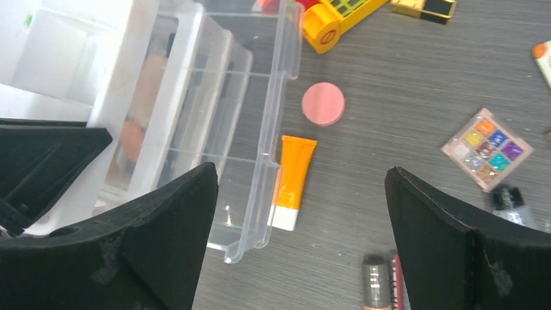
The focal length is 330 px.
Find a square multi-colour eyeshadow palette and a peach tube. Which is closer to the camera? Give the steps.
Square multi-colour eyeshadow palette: pixel (486, 149), depth ~ 38.1 cm
Peach tube: pixel (298, 146), depth ~ 43.1 cm
Compare the depths: 38.1 < 43.1
Answer: square multi-colour eyeshadow palette
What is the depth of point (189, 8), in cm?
33.0
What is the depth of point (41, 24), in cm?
25.2
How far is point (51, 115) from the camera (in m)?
0.279
